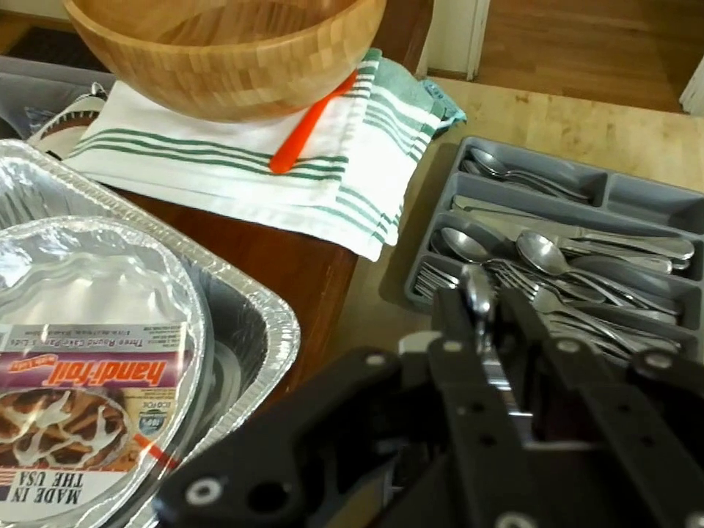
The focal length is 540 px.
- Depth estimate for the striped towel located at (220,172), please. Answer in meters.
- 0.497 meters
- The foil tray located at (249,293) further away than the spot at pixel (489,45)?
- No
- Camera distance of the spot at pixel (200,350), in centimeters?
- 34.2 centimeters
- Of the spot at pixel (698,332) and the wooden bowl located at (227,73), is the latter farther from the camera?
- No
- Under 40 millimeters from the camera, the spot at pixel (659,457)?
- No
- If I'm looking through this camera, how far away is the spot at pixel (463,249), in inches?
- 23.8 inches
